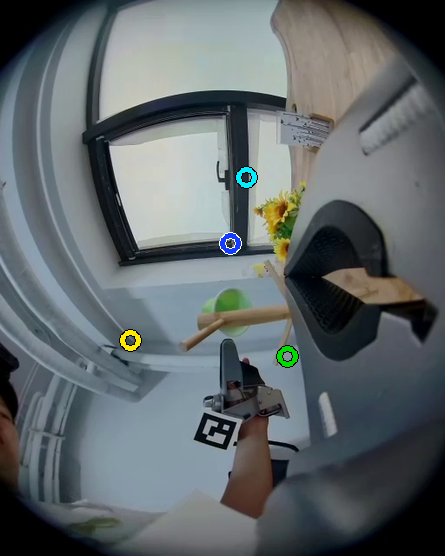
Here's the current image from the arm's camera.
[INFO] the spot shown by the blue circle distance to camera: 85.5 centimetres.
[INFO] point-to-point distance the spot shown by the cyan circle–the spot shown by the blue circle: 41.3 centimetres.
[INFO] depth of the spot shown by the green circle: 89.9 centimetres.
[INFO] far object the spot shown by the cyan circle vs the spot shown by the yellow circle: The spot shown by the yellow circle.
